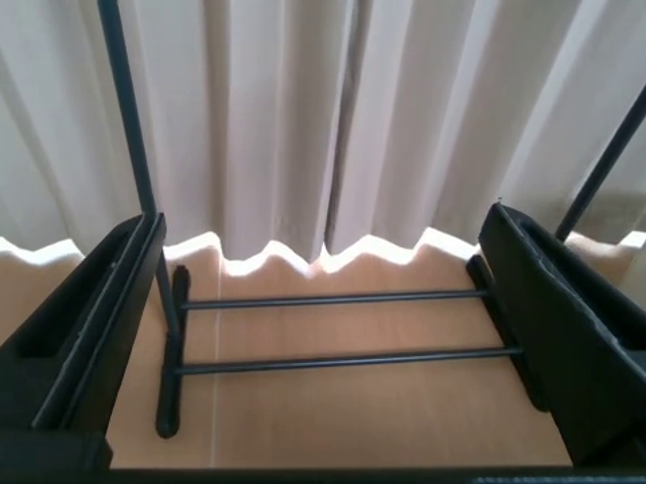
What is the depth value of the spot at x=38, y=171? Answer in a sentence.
The camera sees the spot at x=38, y=171 at a depth of 89.1 cm.
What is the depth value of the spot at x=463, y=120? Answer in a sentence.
The camera sees the spot at x=463, y=120 at a depth of 96.8 cm.
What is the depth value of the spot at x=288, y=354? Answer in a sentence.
The camera sees the spot at x=288, y=354 at a depth of 94.4 cm.
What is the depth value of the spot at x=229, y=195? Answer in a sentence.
The camera sees the spot at x=229, y=195 at a depth of 93.1 cm.
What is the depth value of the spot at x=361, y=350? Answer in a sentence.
The camera sees the spot at x=361, y=350 at a depth of 97.0 cm.
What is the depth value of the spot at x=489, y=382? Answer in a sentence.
The camera sees the spot at x=489, y=382 at a depth of 94.7 cm.
